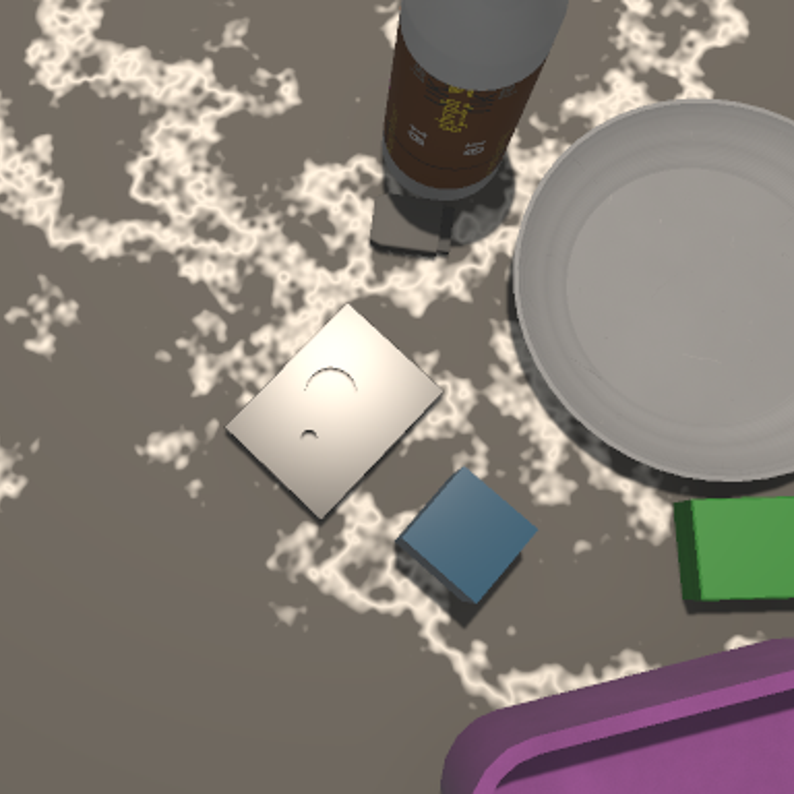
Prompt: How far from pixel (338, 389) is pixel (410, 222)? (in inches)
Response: 3.7 inches.

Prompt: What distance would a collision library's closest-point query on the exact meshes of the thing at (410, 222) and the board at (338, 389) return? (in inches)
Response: 1.4 inches.

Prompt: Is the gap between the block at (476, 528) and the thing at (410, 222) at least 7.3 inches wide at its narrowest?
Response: No.

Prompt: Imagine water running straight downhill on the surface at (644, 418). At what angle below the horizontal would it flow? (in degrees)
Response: 25°.

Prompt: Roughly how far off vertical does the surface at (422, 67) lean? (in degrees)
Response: 0°.

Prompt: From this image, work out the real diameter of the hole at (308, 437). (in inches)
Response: 0.3 inches.

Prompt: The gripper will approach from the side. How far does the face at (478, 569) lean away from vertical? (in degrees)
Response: 90°.

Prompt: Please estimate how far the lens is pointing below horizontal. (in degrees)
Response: 78°.

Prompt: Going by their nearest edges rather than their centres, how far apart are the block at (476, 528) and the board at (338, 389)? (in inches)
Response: 1.2 inches.

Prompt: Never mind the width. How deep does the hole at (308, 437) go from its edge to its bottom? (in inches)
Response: 0.2 inches.

